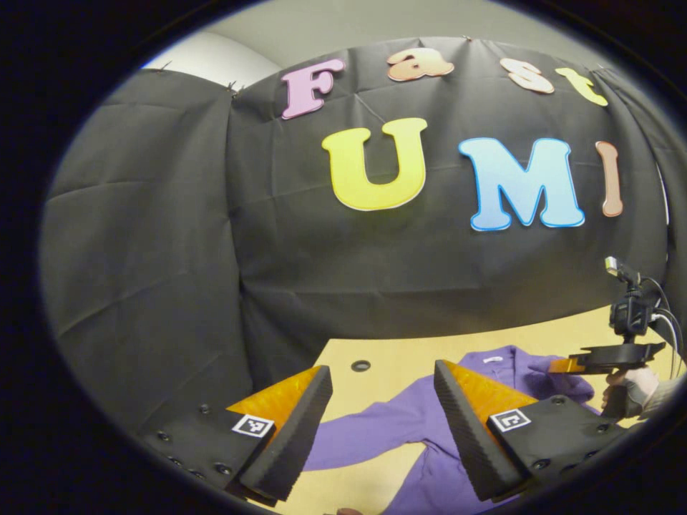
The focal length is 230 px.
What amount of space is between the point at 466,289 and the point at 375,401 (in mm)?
453

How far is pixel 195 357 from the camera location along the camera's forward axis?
65.9 cm

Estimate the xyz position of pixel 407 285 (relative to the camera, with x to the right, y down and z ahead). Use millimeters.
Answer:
(199, 98, 689)

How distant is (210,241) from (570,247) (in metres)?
1.35

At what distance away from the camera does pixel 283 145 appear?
808 mm

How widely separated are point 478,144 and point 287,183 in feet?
2.25

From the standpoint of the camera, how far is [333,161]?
2.362 feet

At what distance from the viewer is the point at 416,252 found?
26.35 inches

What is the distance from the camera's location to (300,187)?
0.80 metres

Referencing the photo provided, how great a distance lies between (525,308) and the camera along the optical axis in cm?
54.7

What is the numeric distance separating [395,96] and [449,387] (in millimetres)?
927

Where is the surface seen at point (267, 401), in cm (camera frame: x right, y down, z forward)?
(-4.4, 8.4, 9.3)

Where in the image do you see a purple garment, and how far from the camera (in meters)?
(413, 418), 0.367 meters

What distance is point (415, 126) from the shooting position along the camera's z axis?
60.6 cm

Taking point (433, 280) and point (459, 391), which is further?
point (433, 280)

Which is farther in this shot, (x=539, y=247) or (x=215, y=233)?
(x=215, y=233)

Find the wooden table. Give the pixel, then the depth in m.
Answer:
(537,332), 0.513 m

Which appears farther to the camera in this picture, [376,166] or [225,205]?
[225,205]

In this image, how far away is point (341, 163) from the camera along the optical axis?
2.330 feet
